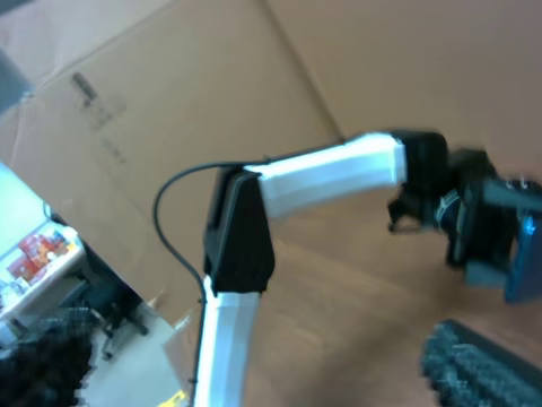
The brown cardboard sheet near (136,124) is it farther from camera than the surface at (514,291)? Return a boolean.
true
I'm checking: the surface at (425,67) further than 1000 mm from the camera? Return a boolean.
false
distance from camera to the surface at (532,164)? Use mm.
708 mm
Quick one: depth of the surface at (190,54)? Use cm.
94.5 cm
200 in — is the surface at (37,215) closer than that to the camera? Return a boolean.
true
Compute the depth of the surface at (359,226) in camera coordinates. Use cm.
88.2 cm
